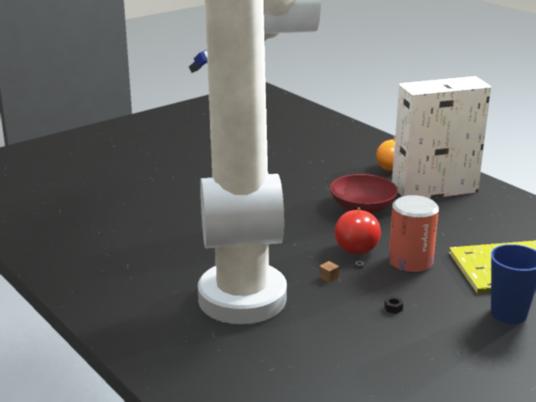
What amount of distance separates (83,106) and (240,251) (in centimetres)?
227.5

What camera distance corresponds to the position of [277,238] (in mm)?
1270

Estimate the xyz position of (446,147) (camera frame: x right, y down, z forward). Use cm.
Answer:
(33.7, -10.0, 164.5)

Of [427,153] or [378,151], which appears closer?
[427,153]

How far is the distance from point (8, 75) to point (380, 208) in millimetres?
1995

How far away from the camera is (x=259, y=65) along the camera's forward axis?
1216 mm

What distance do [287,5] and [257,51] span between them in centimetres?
19.8

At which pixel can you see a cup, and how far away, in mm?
(512, 282), 1268 mm

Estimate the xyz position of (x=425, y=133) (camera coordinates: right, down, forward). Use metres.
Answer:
(0.291, -0.125, 1.618)

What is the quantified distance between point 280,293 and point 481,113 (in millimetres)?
578

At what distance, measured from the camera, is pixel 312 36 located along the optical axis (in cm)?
592.0

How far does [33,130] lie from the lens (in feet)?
10.850

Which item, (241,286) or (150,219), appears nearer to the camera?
(241,286)

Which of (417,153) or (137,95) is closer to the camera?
(417,153)

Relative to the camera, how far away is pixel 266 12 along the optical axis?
138.0cm

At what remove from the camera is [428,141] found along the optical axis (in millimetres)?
1628

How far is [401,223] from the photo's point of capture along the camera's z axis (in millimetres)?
1405

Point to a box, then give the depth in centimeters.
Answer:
(440, 136), 163.0 centimeters

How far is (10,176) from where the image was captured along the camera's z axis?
1.773 metres
